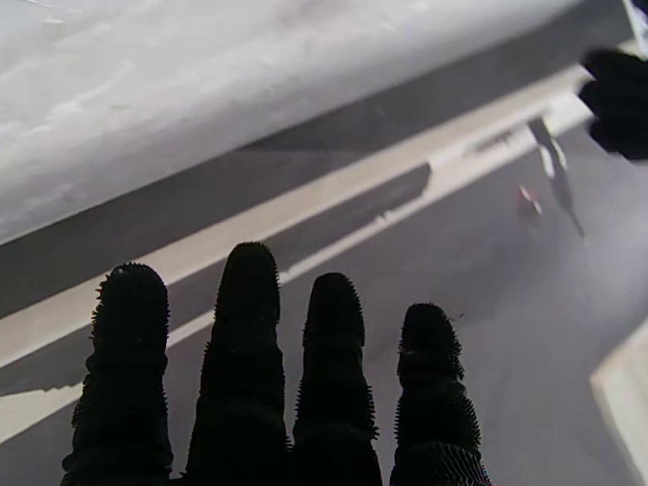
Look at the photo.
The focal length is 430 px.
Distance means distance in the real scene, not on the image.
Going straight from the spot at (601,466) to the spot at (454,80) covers 70.5 cm.
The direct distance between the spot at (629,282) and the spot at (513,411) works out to 40.6 cm.
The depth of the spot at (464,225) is 66.7 cm.
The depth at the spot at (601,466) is 73.9 cm.
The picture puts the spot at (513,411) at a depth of 66.6 cm.
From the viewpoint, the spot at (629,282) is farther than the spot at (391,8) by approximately 52.7 cm.
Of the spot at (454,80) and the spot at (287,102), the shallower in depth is the spot at (287,102).
